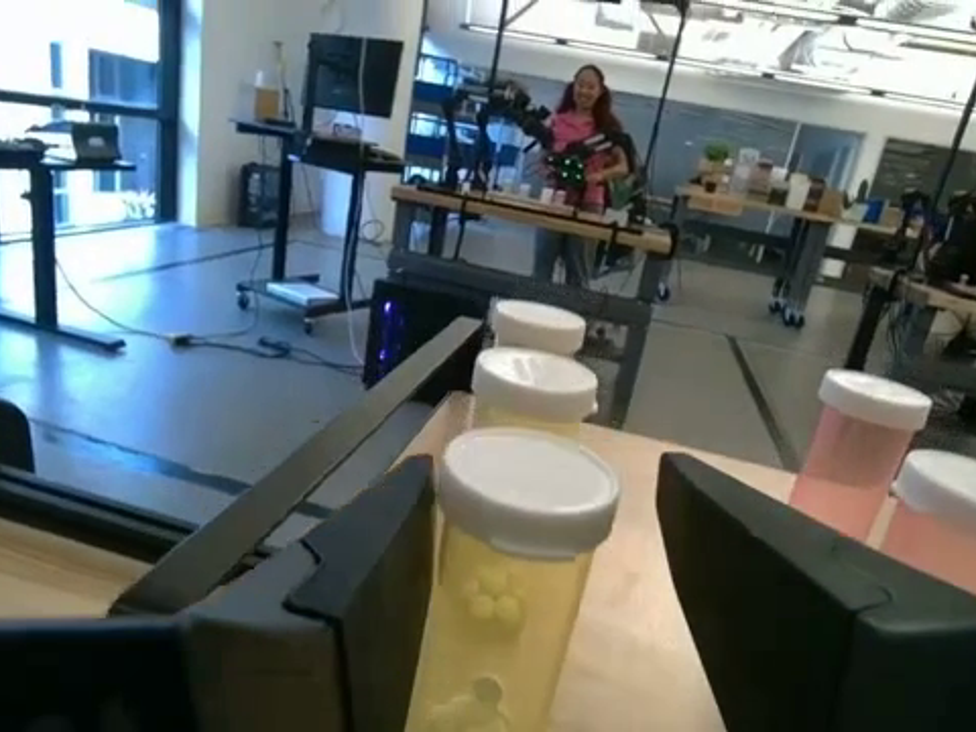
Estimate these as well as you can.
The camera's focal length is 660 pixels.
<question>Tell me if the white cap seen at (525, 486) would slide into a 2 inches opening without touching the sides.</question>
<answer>Yes.</answer>
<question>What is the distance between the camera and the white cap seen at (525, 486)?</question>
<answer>3.7 inches.</answer>
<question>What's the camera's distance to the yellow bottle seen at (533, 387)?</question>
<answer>5.2 inches.</answer>
